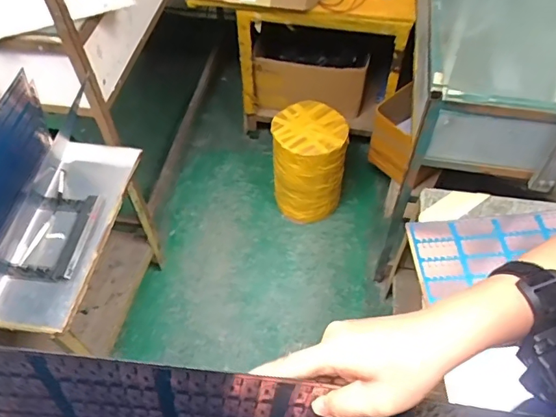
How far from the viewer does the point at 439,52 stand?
1234 mm

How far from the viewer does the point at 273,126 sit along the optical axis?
1361mm

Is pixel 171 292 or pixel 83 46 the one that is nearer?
pixel 83 46

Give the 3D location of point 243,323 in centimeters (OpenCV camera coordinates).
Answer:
(-9.3, 30.6, 127.3)

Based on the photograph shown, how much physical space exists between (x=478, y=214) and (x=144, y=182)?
112.1 cm

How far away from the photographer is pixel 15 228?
0.94 m

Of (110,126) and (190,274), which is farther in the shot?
(190,274)

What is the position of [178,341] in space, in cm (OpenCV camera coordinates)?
(-27.0, 36.1, 129.1)

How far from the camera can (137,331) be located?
4.349ft

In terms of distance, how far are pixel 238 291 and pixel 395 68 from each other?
847 mm

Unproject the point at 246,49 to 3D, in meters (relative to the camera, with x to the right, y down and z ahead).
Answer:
(-0.095, -0.479, 1.441)

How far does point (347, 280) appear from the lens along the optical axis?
4.703 feet

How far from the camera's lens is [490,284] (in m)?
0.36

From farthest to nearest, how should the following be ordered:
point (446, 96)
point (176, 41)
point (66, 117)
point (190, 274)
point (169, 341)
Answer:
point (176, 41) > point (190, 274) > point (169, 341) > point (66, 117) > point (446, 96)

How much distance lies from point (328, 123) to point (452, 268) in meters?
0.63

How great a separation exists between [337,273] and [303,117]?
0.48 meters

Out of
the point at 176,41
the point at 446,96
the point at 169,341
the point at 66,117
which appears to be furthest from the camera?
the point at 176,41

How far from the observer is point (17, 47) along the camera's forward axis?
91.4 centimetres

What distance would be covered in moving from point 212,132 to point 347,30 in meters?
0.62

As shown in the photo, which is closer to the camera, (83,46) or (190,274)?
(83,46)

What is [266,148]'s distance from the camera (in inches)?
71.97

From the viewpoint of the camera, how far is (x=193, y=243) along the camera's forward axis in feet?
4.88

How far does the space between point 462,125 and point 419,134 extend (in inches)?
3.35
